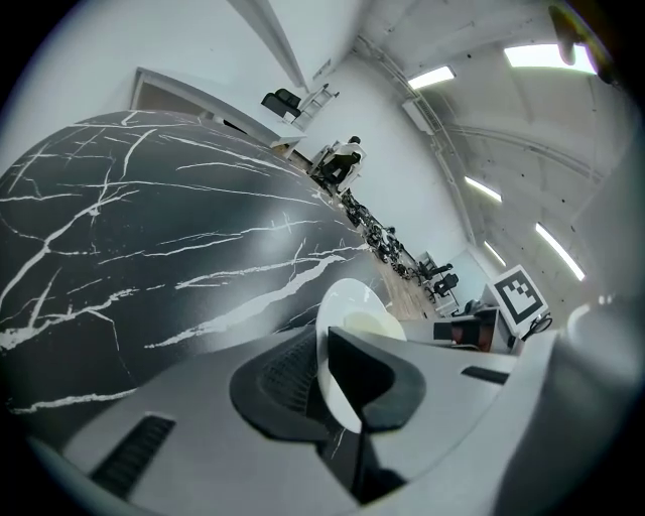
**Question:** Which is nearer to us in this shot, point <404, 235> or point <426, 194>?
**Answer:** point <426, 194>

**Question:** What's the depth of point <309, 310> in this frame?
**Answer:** 18 cm

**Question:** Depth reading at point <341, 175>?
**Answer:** 254 cm

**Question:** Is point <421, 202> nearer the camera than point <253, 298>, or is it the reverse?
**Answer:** point <253, 298>

